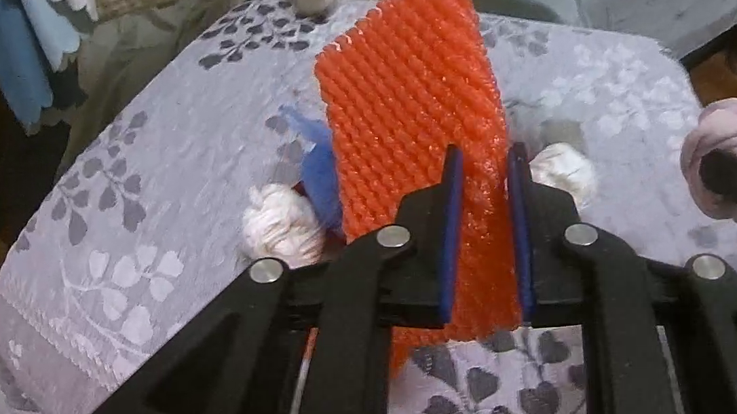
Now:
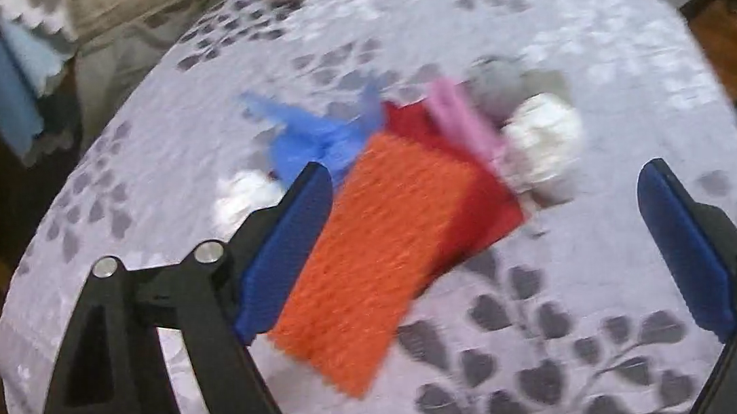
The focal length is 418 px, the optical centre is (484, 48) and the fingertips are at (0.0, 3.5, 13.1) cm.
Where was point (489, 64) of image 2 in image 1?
[512, 107]
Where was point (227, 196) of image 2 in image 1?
[260, 208]
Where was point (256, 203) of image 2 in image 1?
[290, 218]
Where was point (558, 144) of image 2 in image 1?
[573, 192]
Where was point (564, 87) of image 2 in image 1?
[580, 137]
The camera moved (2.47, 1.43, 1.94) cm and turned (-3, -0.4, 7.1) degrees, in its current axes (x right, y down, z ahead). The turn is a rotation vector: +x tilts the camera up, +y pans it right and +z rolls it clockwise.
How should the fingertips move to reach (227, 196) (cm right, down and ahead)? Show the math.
In image 1: (260, 208)
Lens distortion: too large to triangulate
Depth ≈ 18.1 cm
Right of the camera ≈ -13.6 cm
Down from the camera ≈ 7.9 cm
Offset = (right, down, depth) − fingertips = (-13.6, 7.9, 18.1) − (0.0, 3.5, 13.1) = (-13.6, 4.4, 5.0) cm
Would the fingertips close on that exact spot? no
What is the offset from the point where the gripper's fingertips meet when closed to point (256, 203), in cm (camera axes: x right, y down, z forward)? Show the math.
In image 1: (290, 218)
Lens distortion: too large to triangulate
Depth ≈ 18.8 cm
Right of the camera ≈ -12.2 cm
Down from the camera ≈ 8.3 cm
Offset = (right, down, depth) − fingertips = (-12.2, 8.3, 18.8) − (0.0, 3.5, 13.1) = (-12.2, 4.8, 5.7) cm
Would the fingertips close on that exact spot? no
